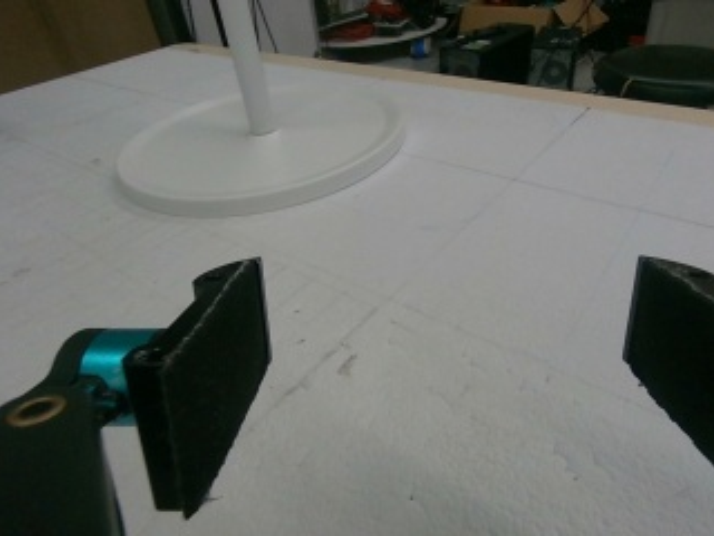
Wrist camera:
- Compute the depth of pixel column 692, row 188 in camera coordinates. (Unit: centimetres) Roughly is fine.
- 25 cm.
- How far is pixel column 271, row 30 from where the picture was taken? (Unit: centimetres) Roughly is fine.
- 222 cm.
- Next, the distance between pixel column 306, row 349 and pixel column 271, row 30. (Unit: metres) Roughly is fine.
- 2.34 m.
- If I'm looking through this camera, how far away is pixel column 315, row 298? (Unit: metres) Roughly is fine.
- 0.22 m.
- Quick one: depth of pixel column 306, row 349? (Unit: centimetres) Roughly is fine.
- 20 cm.
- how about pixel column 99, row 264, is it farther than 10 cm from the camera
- Yes.
